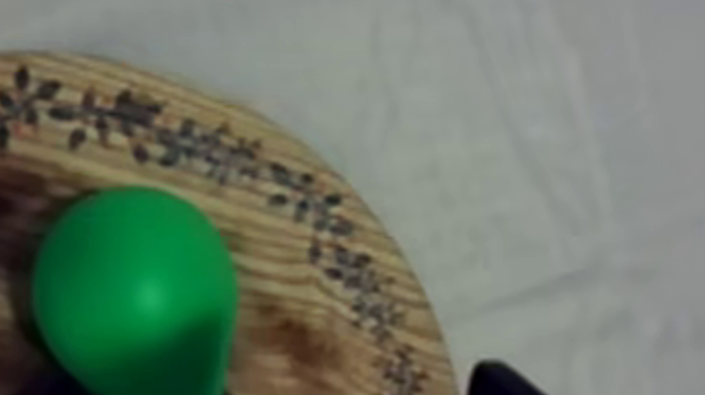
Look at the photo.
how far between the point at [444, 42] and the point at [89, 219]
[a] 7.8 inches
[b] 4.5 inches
a
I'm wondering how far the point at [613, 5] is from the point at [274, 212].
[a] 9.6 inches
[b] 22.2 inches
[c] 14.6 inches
a
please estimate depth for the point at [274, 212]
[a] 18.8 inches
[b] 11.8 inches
b
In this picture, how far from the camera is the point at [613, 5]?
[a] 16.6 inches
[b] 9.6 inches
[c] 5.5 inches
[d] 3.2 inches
a
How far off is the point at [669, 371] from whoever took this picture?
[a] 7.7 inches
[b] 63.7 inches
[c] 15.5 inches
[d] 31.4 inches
c
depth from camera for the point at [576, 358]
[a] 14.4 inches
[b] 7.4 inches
a
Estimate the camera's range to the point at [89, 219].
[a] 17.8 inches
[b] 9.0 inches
b
